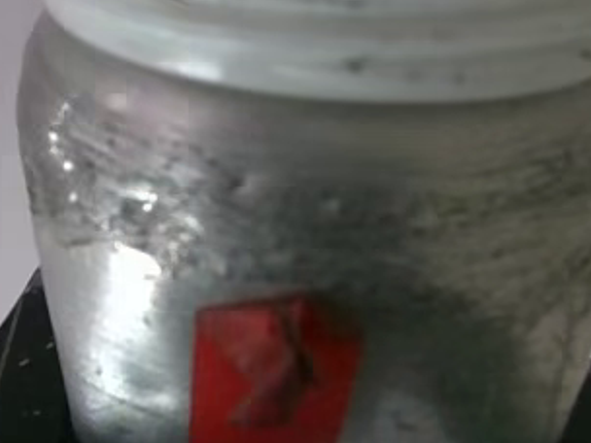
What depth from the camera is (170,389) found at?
0.055 metres

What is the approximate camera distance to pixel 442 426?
0.057 meters

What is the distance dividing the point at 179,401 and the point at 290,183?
0.058ft

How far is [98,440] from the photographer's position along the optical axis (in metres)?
0.060

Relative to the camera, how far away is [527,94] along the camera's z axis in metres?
0.056

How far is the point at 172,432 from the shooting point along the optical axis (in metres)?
0.056

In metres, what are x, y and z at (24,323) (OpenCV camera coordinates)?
(-0.026, 0.010, 0.072)

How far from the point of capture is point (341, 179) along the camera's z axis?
0.172 feet

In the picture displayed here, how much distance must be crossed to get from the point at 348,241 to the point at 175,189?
1.2cm

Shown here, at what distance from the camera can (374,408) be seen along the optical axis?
0.056 meters

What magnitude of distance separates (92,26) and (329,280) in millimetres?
24

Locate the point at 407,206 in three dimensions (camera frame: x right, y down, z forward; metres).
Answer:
(0.007, -0.001, 0.054)

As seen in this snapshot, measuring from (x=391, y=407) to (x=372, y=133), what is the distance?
20 mm

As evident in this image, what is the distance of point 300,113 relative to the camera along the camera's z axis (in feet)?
0.170

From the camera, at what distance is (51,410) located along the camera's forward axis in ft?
0.204

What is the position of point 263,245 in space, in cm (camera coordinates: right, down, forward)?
(-0.2, 0.2, 5.3)

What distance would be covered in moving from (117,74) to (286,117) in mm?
12
